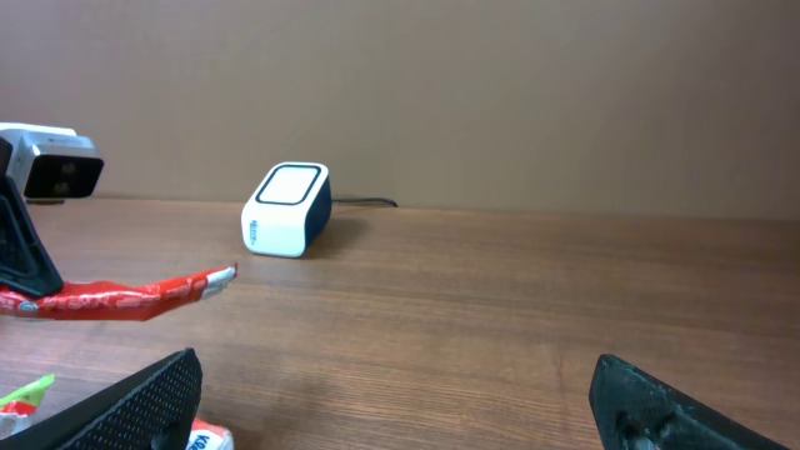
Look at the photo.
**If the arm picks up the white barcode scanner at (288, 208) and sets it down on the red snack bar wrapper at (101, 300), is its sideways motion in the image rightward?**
no

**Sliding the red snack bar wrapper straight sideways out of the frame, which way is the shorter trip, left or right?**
left

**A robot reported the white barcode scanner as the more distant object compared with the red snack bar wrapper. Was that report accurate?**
yes

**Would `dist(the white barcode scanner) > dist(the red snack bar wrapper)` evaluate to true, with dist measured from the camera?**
yes

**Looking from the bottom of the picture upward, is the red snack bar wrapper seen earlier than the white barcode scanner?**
yes

